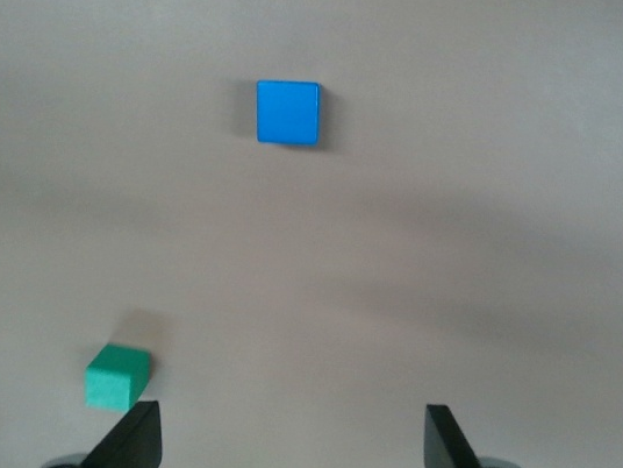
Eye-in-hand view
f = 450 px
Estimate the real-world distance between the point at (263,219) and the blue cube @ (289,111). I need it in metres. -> 0.120 metres
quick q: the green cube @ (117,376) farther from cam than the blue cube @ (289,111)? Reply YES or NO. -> YES
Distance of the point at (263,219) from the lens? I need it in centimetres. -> 44.7 centimetres
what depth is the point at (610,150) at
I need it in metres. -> 0.406 metres
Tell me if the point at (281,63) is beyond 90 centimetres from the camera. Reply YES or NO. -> NO
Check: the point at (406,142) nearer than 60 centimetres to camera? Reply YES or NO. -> YES
